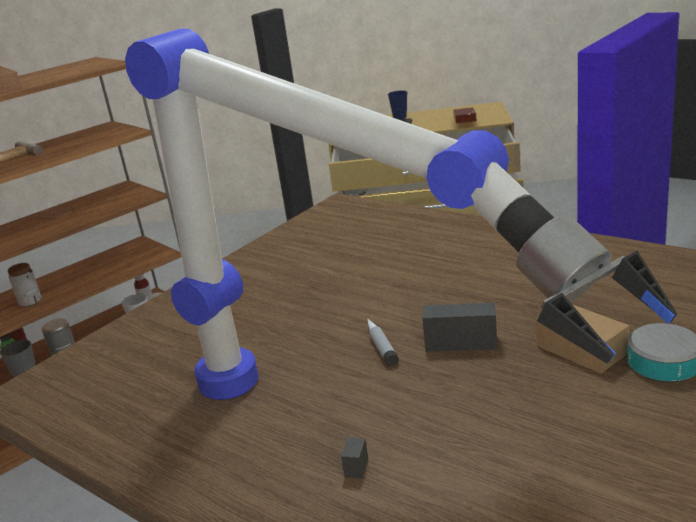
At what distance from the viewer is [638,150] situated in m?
2.017

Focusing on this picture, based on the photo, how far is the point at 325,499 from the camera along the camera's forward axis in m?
0.795

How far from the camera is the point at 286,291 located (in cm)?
123.0

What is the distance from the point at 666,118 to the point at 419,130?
5.444ft

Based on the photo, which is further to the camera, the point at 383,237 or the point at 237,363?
the point at 383,237

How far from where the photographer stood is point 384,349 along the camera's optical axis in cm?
100.9

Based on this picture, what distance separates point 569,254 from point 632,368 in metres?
0.325

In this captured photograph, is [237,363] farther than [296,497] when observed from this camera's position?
Yes

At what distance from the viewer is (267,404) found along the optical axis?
3.150 ft

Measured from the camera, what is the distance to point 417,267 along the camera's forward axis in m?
1.249

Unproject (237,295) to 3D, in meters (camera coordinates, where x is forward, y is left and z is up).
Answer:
(0.959, 0.139, -0.043)

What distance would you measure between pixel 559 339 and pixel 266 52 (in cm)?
149.1

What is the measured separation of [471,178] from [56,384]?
0.670 metres

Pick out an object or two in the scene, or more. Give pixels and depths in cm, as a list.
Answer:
- block (354,458): 80.6 cm
- marker (383,344): 101.7 cm
- can (663,352): 89.2 cm

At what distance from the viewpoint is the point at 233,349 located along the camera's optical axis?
974 millimetres

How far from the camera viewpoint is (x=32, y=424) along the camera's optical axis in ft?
3.235

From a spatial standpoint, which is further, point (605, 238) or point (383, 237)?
point (383, 237)

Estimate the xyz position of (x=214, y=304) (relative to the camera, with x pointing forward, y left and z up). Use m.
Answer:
(0.921, 0.162, -0.053)
